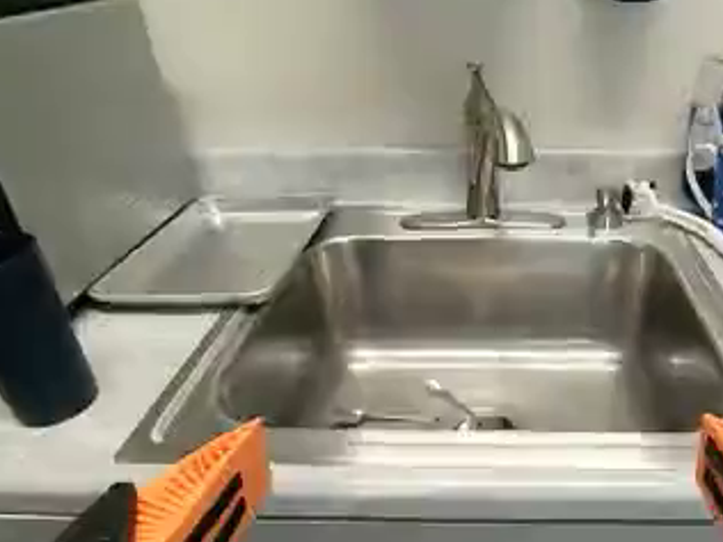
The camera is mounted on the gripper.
1. Of the two, the surface at (378, 60) and the dark cup at (10, 337), which is closest to the camera?
a) the surface at (378, 60) b) the dark cup at (10, 337)
b
2. Estimate depth: the steel sink at (506, 346).
a) 553.0 centimetres b) 160.5 centimetres c) 298.0 centimetres d) 86.5 centimetres
d
3. What's the z-distance of the surface at (236, 122) from the camera?
a) 98.4 centimetres b) 314.9 centimetres c) 213.7 centimetres d) 145.0 centimetres
a
4. Give the 3D distance separating the dark cup at (10, 337) and the steel sink at (506, 346).
a) 62.9 centimetres b) 13.2 centimetres c) 6.1 centimetres d) 28.8 centimetres
a
5. Can you measure the surface at (236, 122) to the shallow metal tray at (209, 252)?
a) 13.4 centimetres b) 46.3 centimetres c) 86.0 centimetres d) 25.0 centimetres
d
